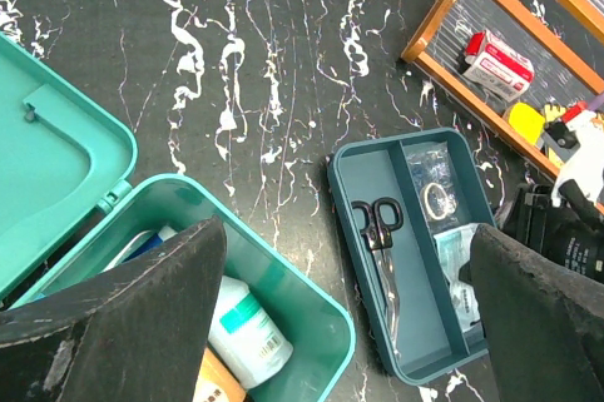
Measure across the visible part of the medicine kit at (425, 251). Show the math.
Actual size ≈ 21.7 cm
Edges: (391, 137), (460, 365)
Size in the image = √((460 - 391)² + (365 - 137)²) = 238 px
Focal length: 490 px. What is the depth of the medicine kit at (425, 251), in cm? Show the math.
Depth = focal length × actual size / size in the image = 490 × 21.7 / 238 = 44.7 cm
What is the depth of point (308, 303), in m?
0.310
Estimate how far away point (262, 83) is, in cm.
45.5
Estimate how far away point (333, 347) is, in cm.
30.5
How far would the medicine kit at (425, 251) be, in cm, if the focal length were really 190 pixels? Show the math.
Depth = focal length × actual size / size in the image = 190 × 21.7 / 238 = 17.3 cm
